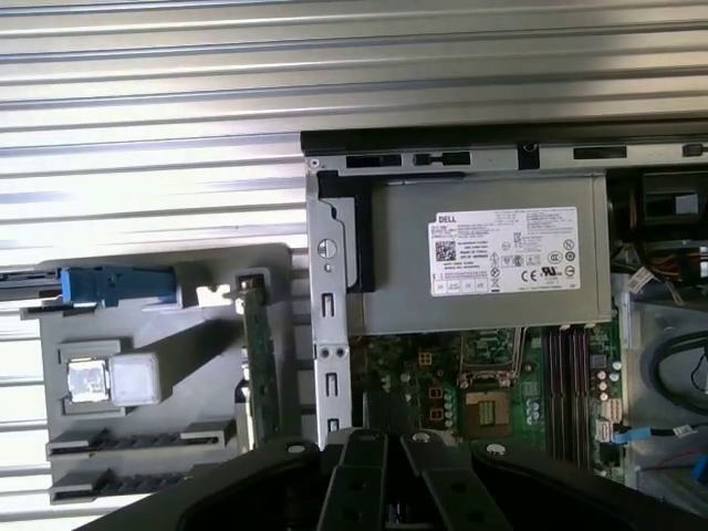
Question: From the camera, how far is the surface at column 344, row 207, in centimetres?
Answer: 21.0cm

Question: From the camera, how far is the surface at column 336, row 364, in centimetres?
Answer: 20.8cm

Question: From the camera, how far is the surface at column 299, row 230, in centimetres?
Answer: 37.8cm

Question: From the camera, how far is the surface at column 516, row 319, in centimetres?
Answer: 22.5cm

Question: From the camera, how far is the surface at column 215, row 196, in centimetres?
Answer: 37.7cm

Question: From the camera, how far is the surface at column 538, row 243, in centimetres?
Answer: 22.5cm

